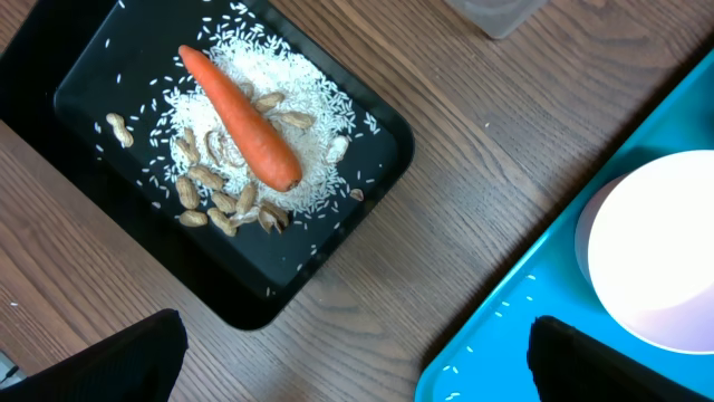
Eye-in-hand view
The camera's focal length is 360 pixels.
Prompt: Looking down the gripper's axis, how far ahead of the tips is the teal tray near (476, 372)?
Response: 11.8cm more.

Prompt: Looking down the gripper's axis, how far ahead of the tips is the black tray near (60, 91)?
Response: 22.7cm more.

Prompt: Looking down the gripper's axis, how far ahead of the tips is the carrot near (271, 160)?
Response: 15.4cm more.

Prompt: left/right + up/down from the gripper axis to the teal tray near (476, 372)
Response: You'd move 9.0cm to the right and 16.4cm down.

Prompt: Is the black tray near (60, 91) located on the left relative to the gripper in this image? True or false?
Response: true

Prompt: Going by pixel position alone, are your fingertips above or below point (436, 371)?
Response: In the 2D image, the fingertips are above point (436, 371).

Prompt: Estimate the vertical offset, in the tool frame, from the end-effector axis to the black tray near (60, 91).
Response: Shift 2.5cm up.

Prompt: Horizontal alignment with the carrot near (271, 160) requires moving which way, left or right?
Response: Confirmed: left.

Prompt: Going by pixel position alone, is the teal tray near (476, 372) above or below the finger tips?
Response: The teal tray near (476, 372) appears below the finger tips in the picture.

